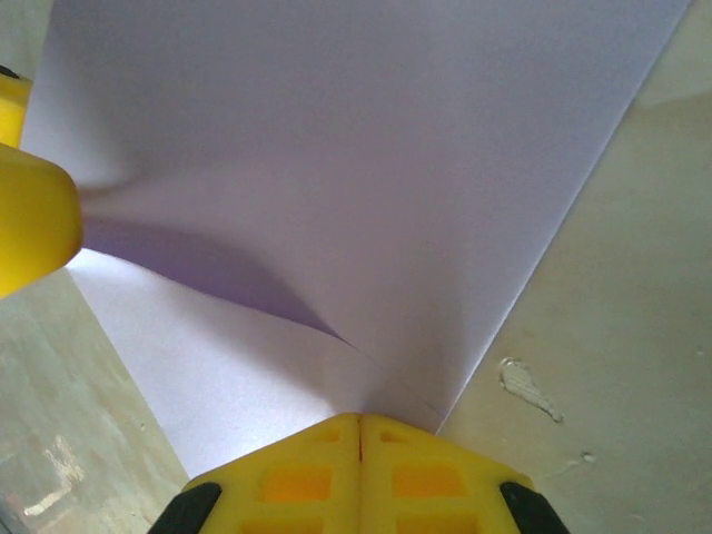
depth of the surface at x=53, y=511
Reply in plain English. The depth at the surface at x=53, y=511 is 19.9 centimeters.
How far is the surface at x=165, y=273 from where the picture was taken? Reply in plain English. Relative to the camera, the surface at x=165, y=273 sits at a depth of 11.9 centimeters.
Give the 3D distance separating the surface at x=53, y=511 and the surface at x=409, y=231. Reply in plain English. The real-world distance between the surface at x=53, y=511 and the surface at x=409, y=231 is approximately 22.4 centimeters.
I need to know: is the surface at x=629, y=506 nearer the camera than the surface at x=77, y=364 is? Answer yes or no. yes
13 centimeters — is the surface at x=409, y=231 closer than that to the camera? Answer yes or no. yes
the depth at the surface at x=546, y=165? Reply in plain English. From the viewpoint of this photo, the surface at x=546, y=165 is 6.6 centimeters away.
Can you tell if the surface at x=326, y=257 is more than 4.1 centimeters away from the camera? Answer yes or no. yes
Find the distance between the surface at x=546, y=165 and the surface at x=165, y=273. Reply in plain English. A straight line from the surface at x=546, y=165 to the surface at x=165, y=273 would be 9.8 centimeters long.
